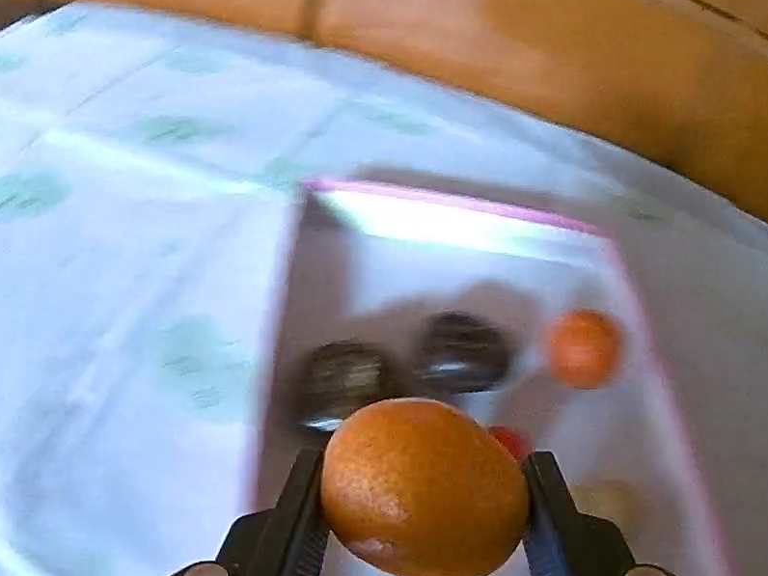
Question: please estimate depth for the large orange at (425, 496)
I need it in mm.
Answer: The large orange at (425, 496) sits about 94 millimeters away.

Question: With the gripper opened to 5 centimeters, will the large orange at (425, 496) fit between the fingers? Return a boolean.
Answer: True

